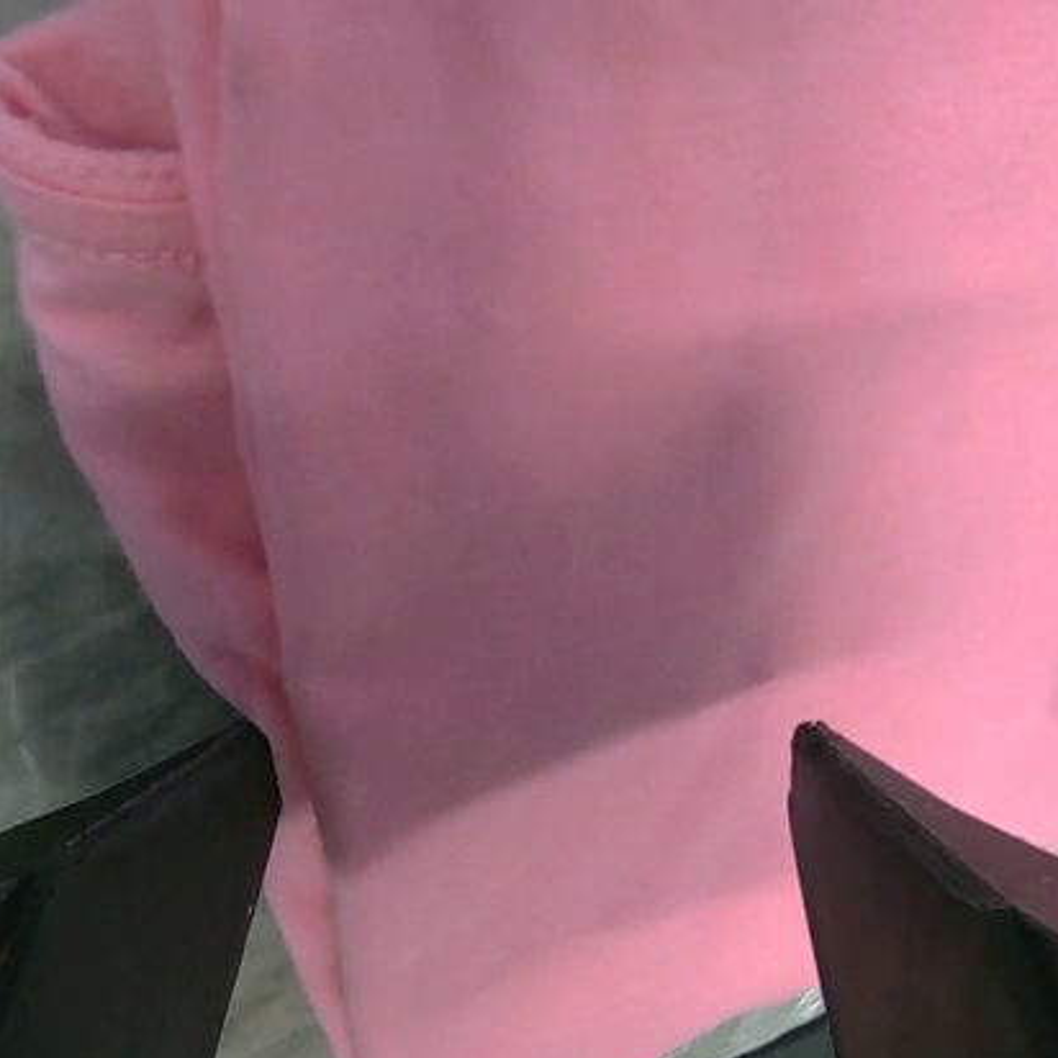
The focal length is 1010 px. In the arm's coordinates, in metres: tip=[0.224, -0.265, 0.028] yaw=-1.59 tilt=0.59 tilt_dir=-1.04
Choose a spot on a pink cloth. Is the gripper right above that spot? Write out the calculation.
Pink cloth: at (581, 396)
Going straight down, the gripper lands at: (529, 742)
Gap right in the picture ≈ 0.008 m
Gap up in the picture ≈ 0.052 m
Picture right, in the arm's axes = (cos(yaw), sin(yaw)) = (cos(-1.59), sin(-1.59)) = (-0.019, -1.000)
Picture up, in the arm's axes = (-sin(yaw), cos(yaw)) = (1.000, -0.019)
Move = gap right × picture right + gap up × picture up = 0.008 × (-0.019, -1.000) + 0.052 × (1.000, -0.019) = (0.052, -0.009) m
Goal = tip + move = (0.224, -0.265) + (0.052, -0.009) = (0.276, -0.274) m
Length of the move = √(0.052² + (-0.009)²) = 0.053 m
Lined up (within 0.02 m)? 0.053 ≥ 0.02, so no
